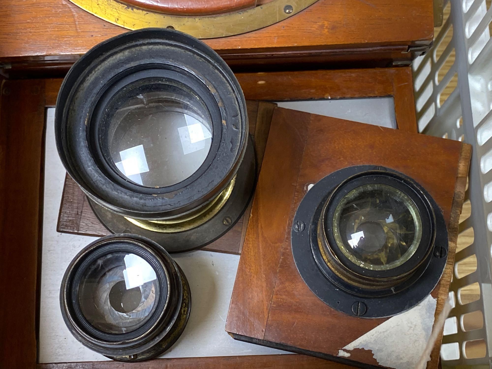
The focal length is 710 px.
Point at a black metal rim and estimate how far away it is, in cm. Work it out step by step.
Pixel: (137, 62)
Edges: (56, 105), (247, 131)
Size in the image = sqrt((247 - 56)^2 + (131 - 105)^2) = 193 px
Real size: about 9.3 cm
Depth = focal length * real size / size in the image = 710 * 9.3 / 193 = 34.2 cm
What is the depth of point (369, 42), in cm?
39.8
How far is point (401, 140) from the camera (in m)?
0.395
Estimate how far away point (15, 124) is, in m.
0.420
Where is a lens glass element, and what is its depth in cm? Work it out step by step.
Pixel: (158, 132)
Edges: (155, 77), (161, 186)
Size in the image = sqrt((161 - 155)^2 + (186 - 77)^2) = 109 px
Real size: about 5.9 cm
Depth = focal length * real size / size in the image = 710 * 5.9 / 109 = 38.4 cm
